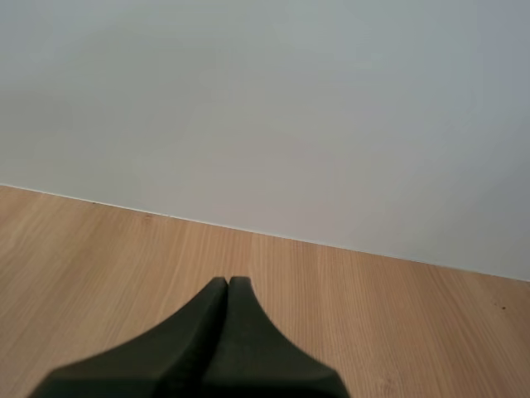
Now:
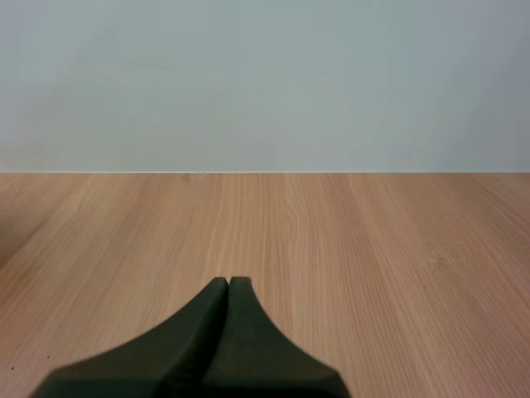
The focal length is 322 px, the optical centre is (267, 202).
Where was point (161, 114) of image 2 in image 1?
[129, 152]
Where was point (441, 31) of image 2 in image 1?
[440, 138]
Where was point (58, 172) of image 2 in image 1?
[3, 183]
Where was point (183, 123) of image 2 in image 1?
[153, 166]
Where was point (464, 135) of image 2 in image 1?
[439, 231]
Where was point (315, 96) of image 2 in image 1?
[299, 169]
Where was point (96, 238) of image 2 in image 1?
[30, 290]
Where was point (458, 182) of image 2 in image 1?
[422, 274]
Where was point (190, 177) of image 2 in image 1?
[152, 217]
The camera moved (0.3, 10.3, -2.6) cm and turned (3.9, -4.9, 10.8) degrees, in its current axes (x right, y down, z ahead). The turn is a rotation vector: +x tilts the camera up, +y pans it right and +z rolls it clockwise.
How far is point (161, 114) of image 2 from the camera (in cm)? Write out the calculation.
Same point in image 1: (129, 152)
Lens distortion: small
With the camera's turn undone = (129, 152) rotated by (-3.9, 4.9, -10.8) degrees = (156, 199)
Shift in y = 199 - 114 = 85 px
Pixels from centre = 199 - 202 = -3 px
Depth = (focal length * move down - pixels from centre * move ahead) / shift = (322 * 10.3 - (-3) * (-2.6)) / 85 = (3316.6 - 7.8) / 85 = 3308.8 / 85 = 38.9 cm
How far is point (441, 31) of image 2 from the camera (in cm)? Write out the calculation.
Same point in image 1: (440, 138)
Lens distortion: small
With the camera's turn undone = (440, 138) rotated by (-3.9, 4.9, -10.8) degrees = (460, 123)
Shift in y = 123 - 31 = 92 px
Pixels from centre = 123 - 202 = -79 px
Depth = (focal length * move down - pixels from centre * move ahead) / shift = (322 * 10.3 - (-79) * (-2.6)) / 92 = (3316.6 - 205.4) / 92 = 3111.2 / 92 = 33.8 cm
